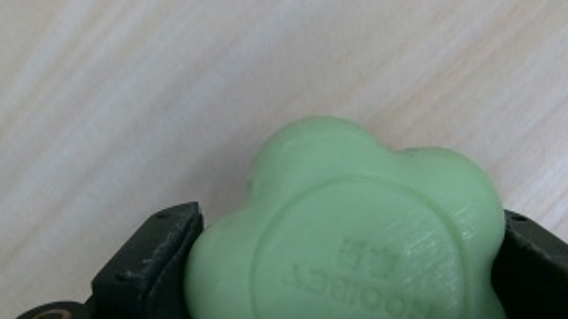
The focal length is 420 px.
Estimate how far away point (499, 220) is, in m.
0.080
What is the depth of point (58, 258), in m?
0.132
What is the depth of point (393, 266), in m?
0.072
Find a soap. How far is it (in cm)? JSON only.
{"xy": [339, 293], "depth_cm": 7.3}
